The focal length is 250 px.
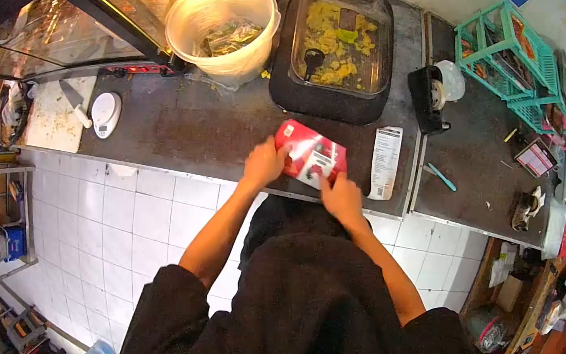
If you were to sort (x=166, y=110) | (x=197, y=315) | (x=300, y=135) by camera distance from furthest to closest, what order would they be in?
1. (x=166, y=110)
2. (x=300, y=135)
3. (x=197, y=315)

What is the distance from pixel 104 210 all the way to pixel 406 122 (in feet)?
5.856

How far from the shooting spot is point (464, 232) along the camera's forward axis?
4.674 feet

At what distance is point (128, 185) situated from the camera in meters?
1.377

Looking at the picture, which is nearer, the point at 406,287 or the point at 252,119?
the point at 406,287

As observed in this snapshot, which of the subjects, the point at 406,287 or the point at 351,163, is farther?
the point at 351,163

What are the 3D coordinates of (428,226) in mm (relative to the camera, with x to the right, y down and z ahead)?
(1016, 311, 1473)

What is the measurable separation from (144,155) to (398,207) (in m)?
0.768

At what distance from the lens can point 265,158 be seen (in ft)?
1.721

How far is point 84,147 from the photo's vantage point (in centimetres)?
64.1

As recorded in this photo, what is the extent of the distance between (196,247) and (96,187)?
4.889ft

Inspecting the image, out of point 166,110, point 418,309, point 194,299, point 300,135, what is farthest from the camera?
point 166,110

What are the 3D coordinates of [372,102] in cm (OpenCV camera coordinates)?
(25.6, -21.8, 65.7)

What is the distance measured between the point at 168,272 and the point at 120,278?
1.554m

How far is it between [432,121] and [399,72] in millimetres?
180

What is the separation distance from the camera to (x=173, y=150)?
65.9 centimetres

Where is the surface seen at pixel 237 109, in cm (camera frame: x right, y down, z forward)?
(-12.4, -19.2, 67.1)

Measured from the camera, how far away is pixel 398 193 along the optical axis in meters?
0.670

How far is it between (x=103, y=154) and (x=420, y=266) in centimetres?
186.6

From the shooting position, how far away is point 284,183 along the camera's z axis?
0.671m

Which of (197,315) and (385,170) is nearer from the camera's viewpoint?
(197,315)

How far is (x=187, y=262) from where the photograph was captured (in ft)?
1.243

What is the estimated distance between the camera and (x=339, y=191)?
53.4cm
